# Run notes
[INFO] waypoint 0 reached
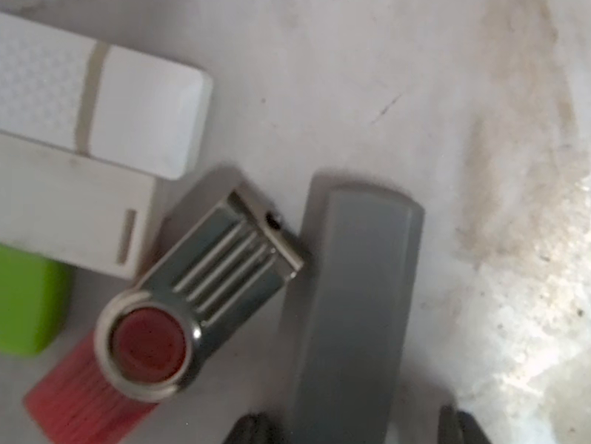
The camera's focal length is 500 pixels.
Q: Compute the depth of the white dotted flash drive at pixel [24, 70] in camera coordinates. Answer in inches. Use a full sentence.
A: The distance from the camera to the white dotted flash drive at pixel [24, 70] is 3.0 inches.
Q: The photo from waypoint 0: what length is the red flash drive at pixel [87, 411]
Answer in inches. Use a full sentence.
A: Measured end to end, the red flash drive at pixel [87, 411] is approximately 2.0 inches.
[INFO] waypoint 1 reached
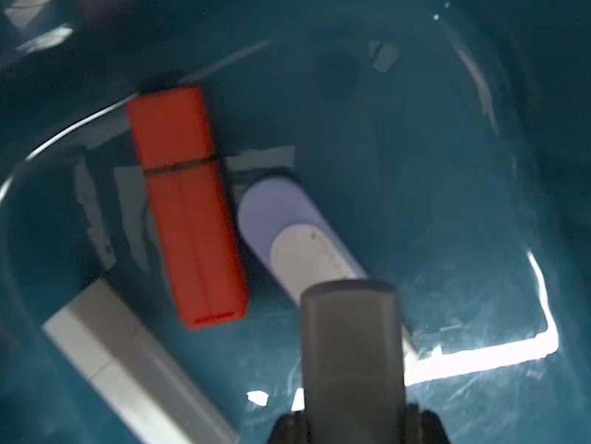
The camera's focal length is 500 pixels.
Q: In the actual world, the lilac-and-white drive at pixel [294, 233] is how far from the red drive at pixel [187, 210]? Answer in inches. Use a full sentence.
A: The lilac-and-white drive at pixel [294, 233] and the red drive at pixel [187, 210] sit about 1.0 inches from each other.
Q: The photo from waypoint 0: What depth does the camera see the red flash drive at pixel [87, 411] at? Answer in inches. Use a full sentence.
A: The depth at the red flash drive at pixel [87, 411] is 3.2 inches.
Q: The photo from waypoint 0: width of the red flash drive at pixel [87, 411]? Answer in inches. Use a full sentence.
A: A gripper closing on the red flash drive at pixel [87, 411] needs an opening of about 0.6 inches.
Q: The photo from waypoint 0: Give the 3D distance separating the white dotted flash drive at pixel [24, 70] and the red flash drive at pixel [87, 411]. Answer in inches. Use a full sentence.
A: The Euclidean distance from the white dotted flash drive at pixel [24, 70] to the red flash drive at pixel [87, 411] measures 2.1 inches.
